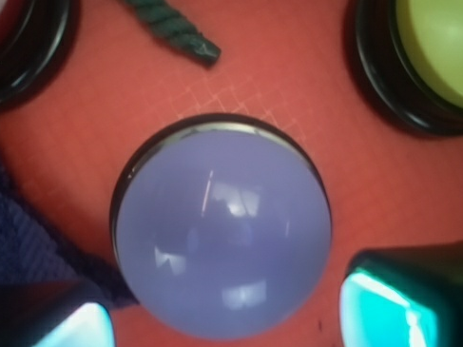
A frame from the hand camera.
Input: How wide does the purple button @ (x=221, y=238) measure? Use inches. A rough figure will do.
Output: ~3 in
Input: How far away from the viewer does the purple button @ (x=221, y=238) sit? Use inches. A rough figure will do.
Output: ~4 in
